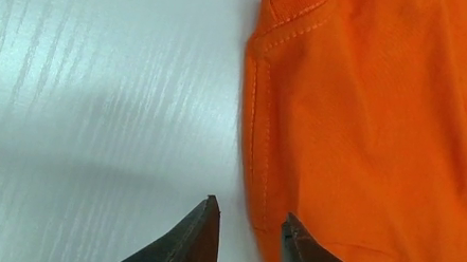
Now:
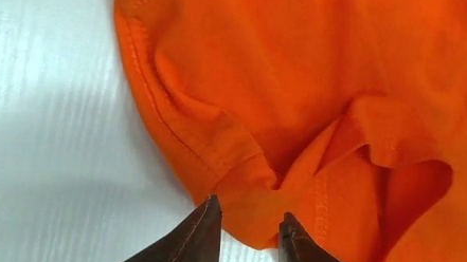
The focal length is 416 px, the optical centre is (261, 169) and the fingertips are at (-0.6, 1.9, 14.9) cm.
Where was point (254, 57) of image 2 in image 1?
[354, 99]
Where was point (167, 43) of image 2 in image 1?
[286, 83]
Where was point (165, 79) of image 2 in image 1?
[274, 114]
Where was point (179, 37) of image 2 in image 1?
[297, 76]
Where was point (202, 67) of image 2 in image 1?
[310, 105]
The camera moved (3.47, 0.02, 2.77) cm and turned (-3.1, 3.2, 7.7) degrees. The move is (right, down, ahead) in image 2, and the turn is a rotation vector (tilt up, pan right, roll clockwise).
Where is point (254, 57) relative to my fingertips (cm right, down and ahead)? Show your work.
Same point in image 1: (354, 99)
Lens distortion: small
Corrected for the turn = (354, 99) rotated by (3.1, -3.2, -7.7) degrees = (319, 66)
Disparity in x = 319 - 254 = 65 px
Pixels from centre = 319 - 261 = 58 px
Depth = (focal length * move right - pixels from centre * move ahead) / disparity = (416 * 3.47 - 58 * 2.77) / 65 = (1443.52 - 160.66) / 65 = 1282.86 / 65 = 19.7 cm
Right of the camera = (x - centre x) * depth / focal length = (254 - 261) * 19.7 / 416 = -0.3 cm
Down from the camera = (y - centre y) * depth / focal length = (57 - 169) * 19.7 / 416 = -5.3 cm
Offset = (right, down, depth) - fingertips = (-0.3, -5.3, 19.7) - (-0.6, 1.9, 14.9) = (0.3, -7.2, 4.8) cm
Would the fingertips close on that exact spot? no
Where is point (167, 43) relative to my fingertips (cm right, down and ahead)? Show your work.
Same point in image 1: (286, 83)
Lens distortion: small
Corrected for the turn = (286, 83) rotated by (3.1, -3.2, -7.7) degrees = (250, 58)
Disparity in x = 250 - 167 = 83 px
Pixels from centre = 250 - 261 = -11 px
Depth = (focal length * move right - pixels from centre * move ahead) / disparity = (416 * 3.47 - (-11) * 2.77) / 83 = (1443.52 - (-30.47)) / 83 = 1473.99 / 83 = 17.8 cm
Right of the camera = (x - centre x) * depth / focal length = (167 - 261) * 17.8 / 416 = -4.0 cm
Down from the camera = (y - centre y) * depth / focal length = (43 - 169) * 17.8 / 416 = -5.4 cm
Offset = (right, down, depth) - fingertips = (-4.0, -5.4, 17.8) - (-0.6, 1.9, 14.9) = (-3.4, -7.3, 2.9) cm
Would the fingertips close on that exact spot? no
